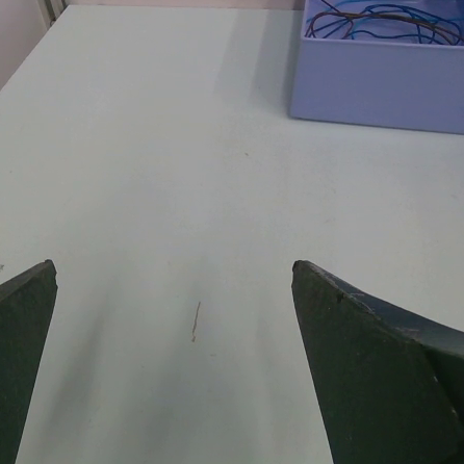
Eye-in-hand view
Q: To grab the purple bin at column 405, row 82, do I steer left or right?
A: right
Q: how far in front of the tool tip is the purple bin, along the approach
Give it in centimeters.
A: approximately 17.8 cm
